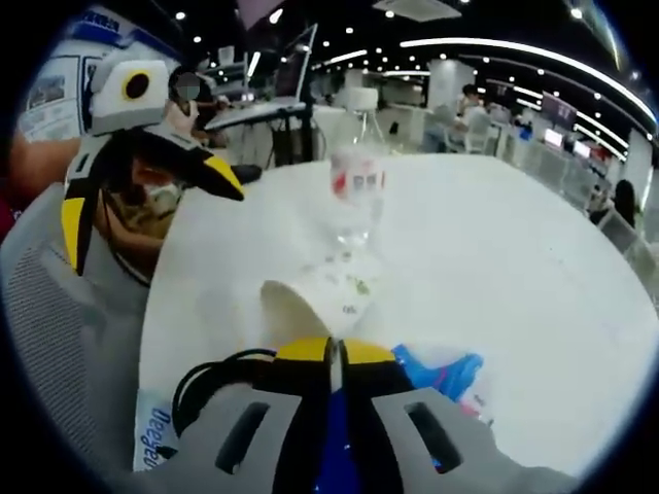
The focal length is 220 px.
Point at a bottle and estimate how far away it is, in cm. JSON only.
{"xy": [360, 146], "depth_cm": 19.5}
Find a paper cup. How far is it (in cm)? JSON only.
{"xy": [323, 301], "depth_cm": 12.9}
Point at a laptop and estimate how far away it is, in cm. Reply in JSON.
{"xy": [291, 72], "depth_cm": 48.9}
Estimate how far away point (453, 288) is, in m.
0.207
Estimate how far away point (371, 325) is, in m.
0.178
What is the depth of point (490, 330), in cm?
16.1
